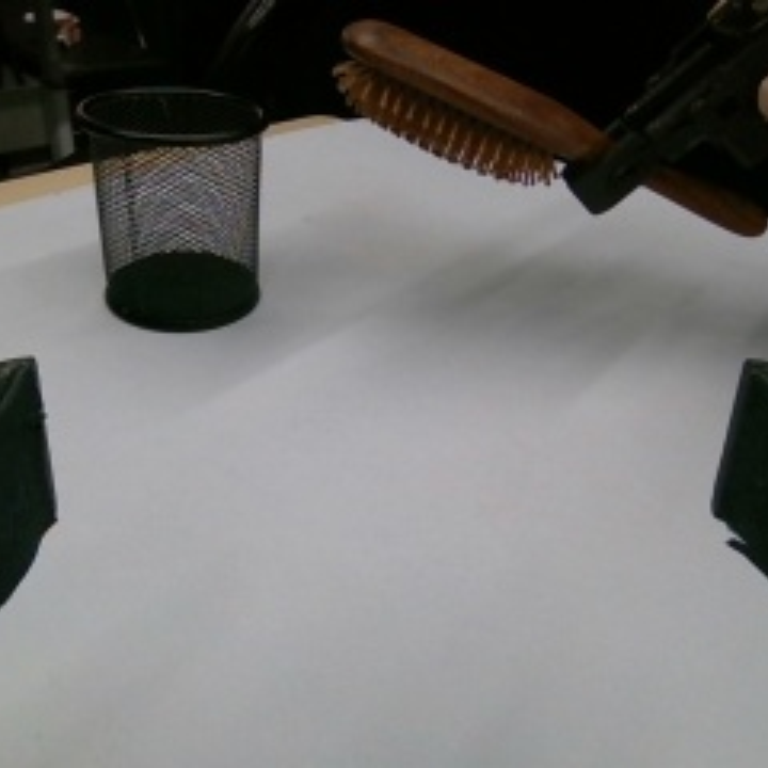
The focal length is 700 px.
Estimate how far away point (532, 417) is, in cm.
31.9
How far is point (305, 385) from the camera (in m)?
0.326
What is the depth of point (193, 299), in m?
0.347
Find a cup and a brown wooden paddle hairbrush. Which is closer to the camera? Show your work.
Cup: pixel (177, 145), depth ~ 29.6 cm
Brown wooden paddle hairbrush: pixel (446, 104), depth ~ 32.7 cm
Depths: 29.6 < 32.7
Closer to the camera: cup
